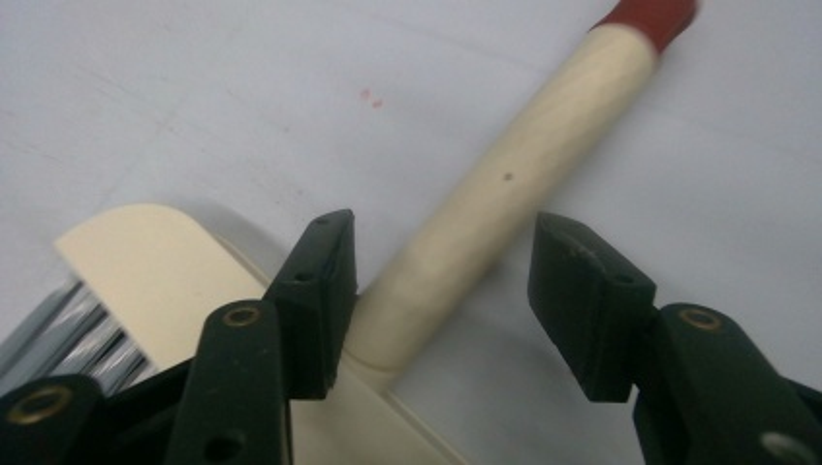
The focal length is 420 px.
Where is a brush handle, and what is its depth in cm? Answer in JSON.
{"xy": [417, 289], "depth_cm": 11.6}
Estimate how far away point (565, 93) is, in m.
0.13
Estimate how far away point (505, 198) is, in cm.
12.1
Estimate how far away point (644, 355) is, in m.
0.07
